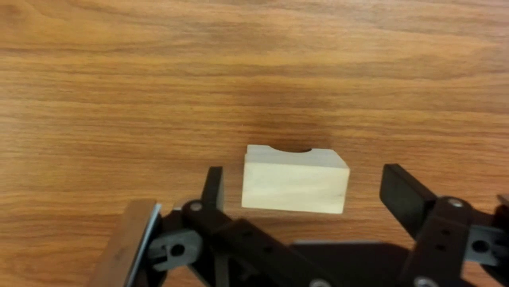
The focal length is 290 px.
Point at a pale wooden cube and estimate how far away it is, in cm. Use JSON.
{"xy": [296, 181], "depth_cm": 17.2}
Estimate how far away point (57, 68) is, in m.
0.201
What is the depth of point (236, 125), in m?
0.212
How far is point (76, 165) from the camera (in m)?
0.220
